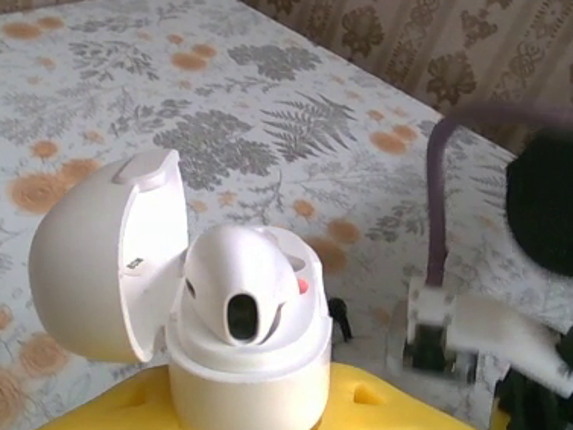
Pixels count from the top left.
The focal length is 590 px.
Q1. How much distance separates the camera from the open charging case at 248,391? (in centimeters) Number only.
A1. 7

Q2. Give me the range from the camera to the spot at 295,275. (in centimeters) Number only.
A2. 8

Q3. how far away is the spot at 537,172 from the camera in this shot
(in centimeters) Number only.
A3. 21

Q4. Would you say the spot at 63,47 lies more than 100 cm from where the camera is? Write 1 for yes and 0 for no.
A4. 0

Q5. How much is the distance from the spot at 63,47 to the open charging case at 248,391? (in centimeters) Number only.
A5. 61

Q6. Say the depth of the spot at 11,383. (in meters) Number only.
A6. 0.31

